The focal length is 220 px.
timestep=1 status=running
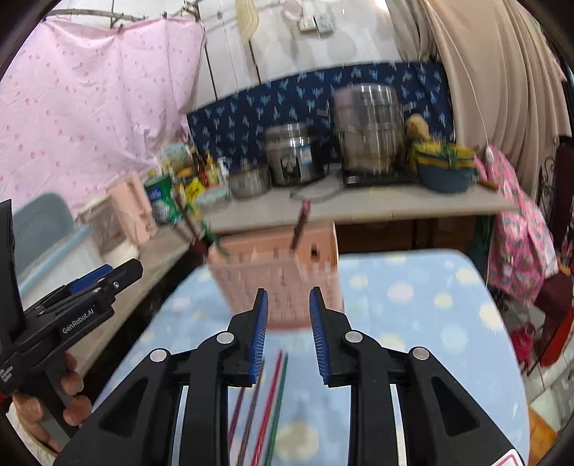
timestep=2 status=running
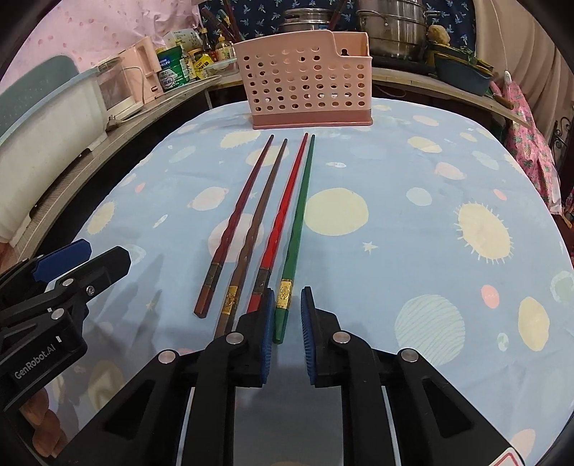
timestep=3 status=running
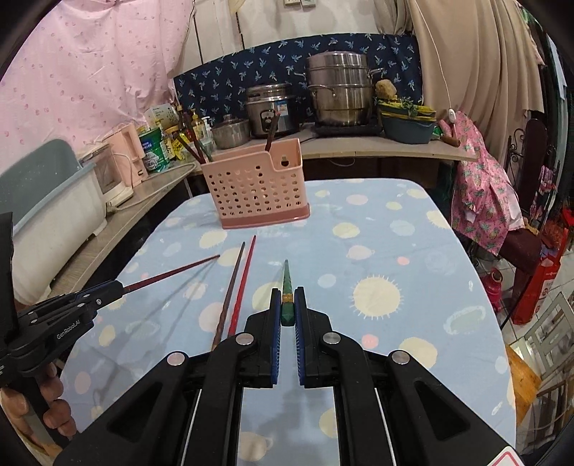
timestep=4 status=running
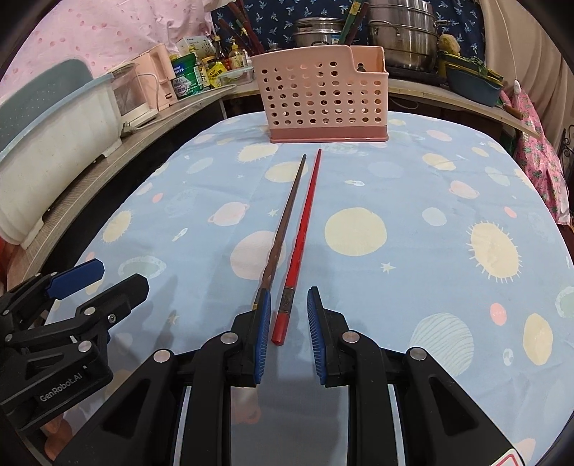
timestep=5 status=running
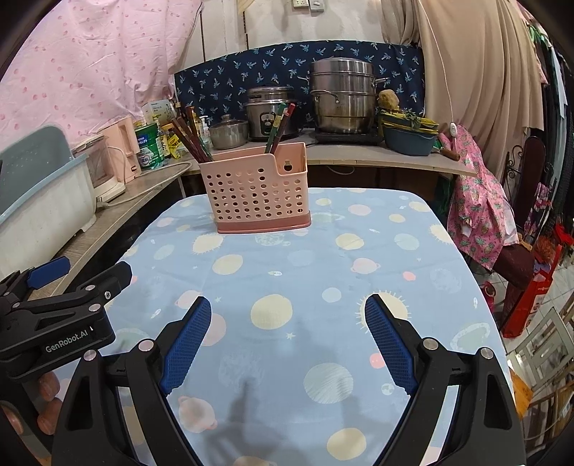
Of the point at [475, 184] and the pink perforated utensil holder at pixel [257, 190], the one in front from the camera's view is the pink perforated utensil holder at pixel [257, 190].
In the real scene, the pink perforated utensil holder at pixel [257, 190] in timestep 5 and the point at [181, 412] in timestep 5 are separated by 34.2 cm, point to point.
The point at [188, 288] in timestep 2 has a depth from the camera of 14.8 cm.
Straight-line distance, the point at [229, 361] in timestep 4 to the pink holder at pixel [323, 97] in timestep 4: 30.7 cm.
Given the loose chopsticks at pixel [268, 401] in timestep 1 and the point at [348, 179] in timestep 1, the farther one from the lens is the point at [348, 179] in timestep 1.
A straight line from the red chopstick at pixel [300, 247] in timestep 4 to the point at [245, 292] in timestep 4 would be 5.5 cm long.
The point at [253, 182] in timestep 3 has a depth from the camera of 38.9 cm.
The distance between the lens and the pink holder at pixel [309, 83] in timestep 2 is 24.3 cm.
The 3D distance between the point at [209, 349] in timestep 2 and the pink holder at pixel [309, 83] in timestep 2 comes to 30.9 cm.
